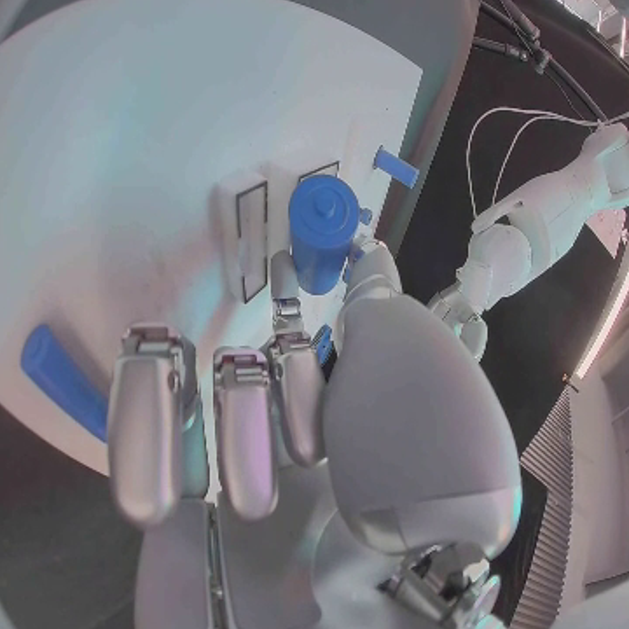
**Question:** What distance separates pixel 504,366 from pixel 383,131? (Unit: metres)
**Answer:** about 1.056 metres

**Question:** From where this photo was taken, how far away is pixel 504,366? (Unit: metres)
**Answer:** about 0.830 metres

**Question:** With pixel 186,98 as zero, what's the depth of pixel 165,287? (Unit: metres)
**Answer:** about 0.031 metres

**Question:** Estimate the camera's range to pixel 339,84. (Unit: metres)
**Answer:** about 0.121 metres

**Question:** Can you tell how far pixel 135,208 is from the camera? (Unit: metres)
**Answer:** about 0.067 metres

**Question:** Camera-to-pixel 383,131 range? (Unit: metres)
**Answer:** about 0.203 metres

**Question:** What depth does the camera see pixel 235,140 at? (Unit: metres)
**Answer:** about 0.088 metres

